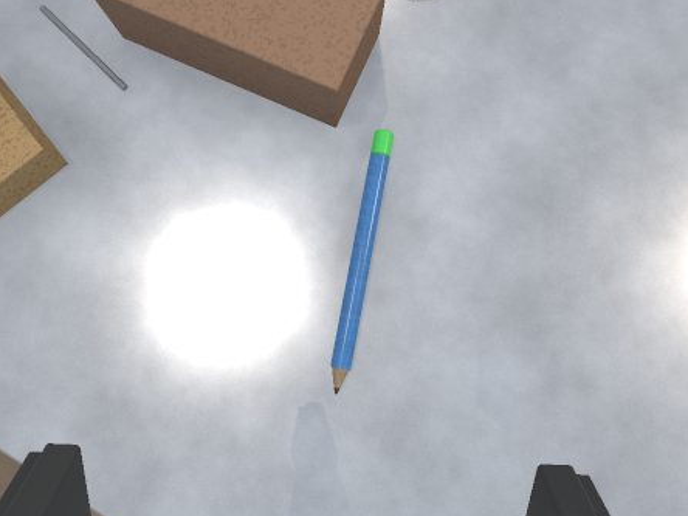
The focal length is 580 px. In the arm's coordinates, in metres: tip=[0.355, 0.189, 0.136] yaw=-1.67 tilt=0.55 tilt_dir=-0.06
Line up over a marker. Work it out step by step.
Marker: pixel (361, 256)
Going straight down, the gripper lands at: (320, 386)
Error right in the picture ≈ 0.020 m
Error up in the picture ≈ 0.070 m
Picture right, in the arm's axes = (cos(yaw), sin(yaw)) = (cos(-1.67), sin(-1.67)) = (-0.099, -0.995)
Picture up, in the arm's axes = (-sin(yaw), cos(yaw)) = (0.995, -0.099)
Move = error right × picture right + error up × picture up = 0.020 × (-0.099, -0.995) + 0.070 × (0.995, -0.099) = (0.068, -0.027) m
Target = tip + move = (0.355, 0.189) + (0.068, -0.027) = (0.423, 0.162) m
Distance to move = √(0.068² + (-0.027)²) = 0.073 m
Lined up to begin with (within 0.02 m)? 0.073 ≥ 0.02, so no
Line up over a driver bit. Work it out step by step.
Driver bit: pixel (84, 48)
Going straight down, the gripper lands at: (320, 386)
Error right in the picture ≈ -0.148 m
Error up in the picture ≈ 0.190 m
Picture right, in the arm's axes = (cos(yaw), sin(yaw)) = (cos(-1.67), sin(-1.67)) = (-0.099, -0.995)
Picture up, in the arm's axes = (-sin(yaw), cos(yaw)) = (0.995, -0.099)
Move = error right × picture right + error up × picture up = -0.148 × (-0.099, -0.995) + 0.190 × (0.995, -0.099) = (0.204, 0.128) m
Target = tip + move = (0.355, 0.189) + (0.204, 0.128) = (0.559, 0.317) m
Distance to move = √(0.204² + 0.128²) = 0.241 m
Lined up to begin with (within 0.02 m)? 0.241 ≥ 0.02, so no
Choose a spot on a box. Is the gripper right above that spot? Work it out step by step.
Box: pixel (239, 3)
Going straight down, the gripper lands at: (320, 386)
Error right in the picture ≈ -0.046 m
Error up in the picture ≈ 0.190 m
Picture right, in the arm's axes = (cos(yaw), sin(yaw)) = (cos(-1.67), sin(-1.67)) = (-0.099, -0.995)
Picture up, in the arm's axes = (-sin(yaw), cos(yaw)) = (0.995, -0.099)
Move = error right × picture right + error up × picture up = -0.046 × (-0.099, -0.995) + 0.190 × (0.995, -0.099) = (0.194, 0.027) m
Target = tip + move = (0.355, 0.189) + (0.194, 0.027) = (0.549, 0.216) m
Distance to move = √(0.194² + 0.027²) = 0.196 m
Lined up (within 0.02 m)? 0.196 ≥ 0.02, so no
